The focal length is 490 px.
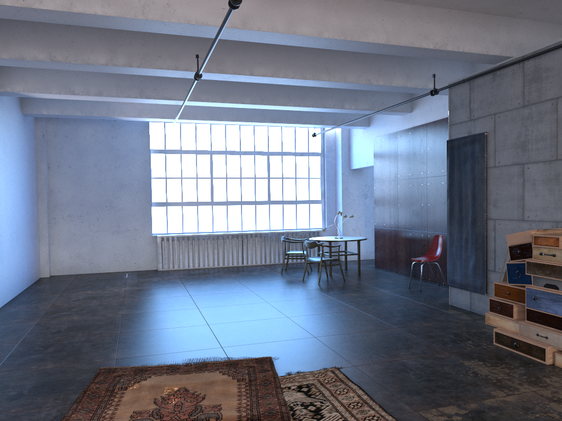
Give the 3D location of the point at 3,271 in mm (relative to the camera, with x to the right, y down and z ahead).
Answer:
(-4897, 829, 7970)

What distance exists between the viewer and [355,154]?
507 inches

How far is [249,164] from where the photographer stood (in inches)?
508

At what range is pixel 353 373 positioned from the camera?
14.8 feet

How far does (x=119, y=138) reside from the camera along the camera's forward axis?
1174 cm

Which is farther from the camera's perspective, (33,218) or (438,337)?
(33,218)

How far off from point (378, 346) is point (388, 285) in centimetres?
396

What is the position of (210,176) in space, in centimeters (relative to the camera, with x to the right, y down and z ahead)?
(-236, -115, 1256)

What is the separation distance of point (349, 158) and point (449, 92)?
6.03 metres

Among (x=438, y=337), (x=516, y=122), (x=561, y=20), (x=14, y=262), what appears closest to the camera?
(x=438, y=337)

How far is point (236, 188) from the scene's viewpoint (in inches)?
504

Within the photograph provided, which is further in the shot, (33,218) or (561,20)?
(33,218)

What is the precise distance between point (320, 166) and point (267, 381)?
385 inches

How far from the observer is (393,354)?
5.04 metres

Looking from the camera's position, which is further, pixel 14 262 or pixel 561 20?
pixel 14 262

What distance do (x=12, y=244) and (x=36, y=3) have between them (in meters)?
5.41

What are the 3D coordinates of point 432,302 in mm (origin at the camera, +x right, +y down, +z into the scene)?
(2041, 1279, 7596)

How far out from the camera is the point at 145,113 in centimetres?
1039

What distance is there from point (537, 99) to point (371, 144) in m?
6.41

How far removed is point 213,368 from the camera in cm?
462

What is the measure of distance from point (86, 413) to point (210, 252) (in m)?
8.68

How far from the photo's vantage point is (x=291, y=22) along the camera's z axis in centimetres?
538

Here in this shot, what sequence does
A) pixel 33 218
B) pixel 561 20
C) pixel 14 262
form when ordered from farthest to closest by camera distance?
1. pixel 33 218
2. pixel 14 262
3. pixel 561 20
